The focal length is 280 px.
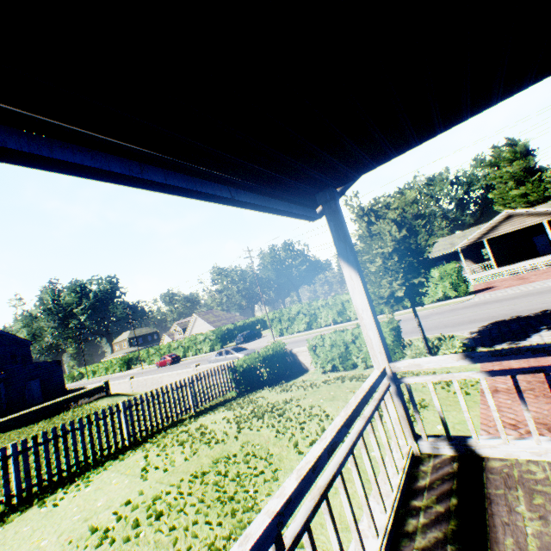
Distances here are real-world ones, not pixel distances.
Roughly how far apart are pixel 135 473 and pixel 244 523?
312 centimetres

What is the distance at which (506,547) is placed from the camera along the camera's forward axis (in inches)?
79.6

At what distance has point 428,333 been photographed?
49.4ft

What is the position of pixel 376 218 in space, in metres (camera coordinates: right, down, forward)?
(3.98, -2.25, 10.83)

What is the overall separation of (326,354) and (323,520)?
10.5m

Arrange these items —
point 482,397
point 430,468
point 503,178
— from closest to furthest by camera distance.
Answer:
1. point 430,468
2. point 482,397
3. point 503,178

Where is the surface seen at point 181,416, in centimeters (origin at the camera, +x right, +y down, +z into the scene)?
(-330, 493, 964)

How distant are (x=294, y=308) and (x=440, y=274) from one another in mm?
15725

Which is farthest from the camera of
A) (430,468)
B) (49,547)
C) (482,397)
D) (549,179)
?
(549,179)

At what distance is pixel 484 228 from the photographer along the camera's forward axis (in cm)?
3012

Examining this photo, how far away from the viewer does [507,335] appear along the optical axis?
35.9 ft

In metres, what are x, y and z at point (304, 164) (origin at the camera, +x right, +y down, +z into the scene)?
(0.30, -1.16, 2.87)

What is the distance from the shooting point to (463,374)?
9.97ft

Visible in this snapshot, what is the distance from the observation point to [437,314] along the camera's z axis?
19.7 metres

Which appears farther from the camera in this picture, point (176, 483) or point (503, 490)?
point (176, 483)

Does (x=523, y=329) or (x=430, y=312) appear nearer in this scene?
(x=523, y=329)

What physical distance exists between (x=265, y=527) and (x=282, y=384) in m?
10.8

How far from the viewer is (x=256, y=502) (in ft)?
14.2

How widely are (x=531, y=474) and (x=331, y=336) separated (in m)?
10.3

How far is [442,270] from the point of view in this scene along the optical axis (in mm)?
24266

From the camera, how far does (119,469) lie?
619 cm

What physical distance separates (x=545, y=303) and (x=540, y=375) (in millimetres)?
10685

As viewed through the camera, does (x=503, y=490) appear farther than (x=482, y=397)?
No
